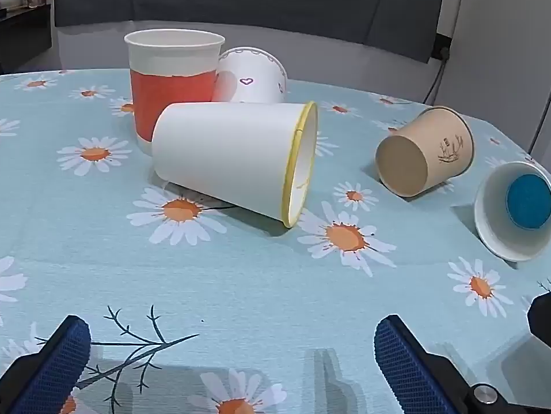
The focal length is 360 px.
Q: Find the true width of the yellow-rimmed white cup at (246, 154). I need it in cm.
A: 6.0 centimetres.
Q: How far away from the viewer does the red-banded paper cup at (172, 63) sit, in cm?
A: 21.5 centimetres.
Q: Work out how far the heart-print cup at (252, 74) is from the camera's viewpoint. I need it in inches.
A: 10.4 inches.
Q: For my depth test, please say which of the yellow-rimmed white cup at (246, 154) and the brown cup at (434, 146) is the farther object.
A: The brown cup.
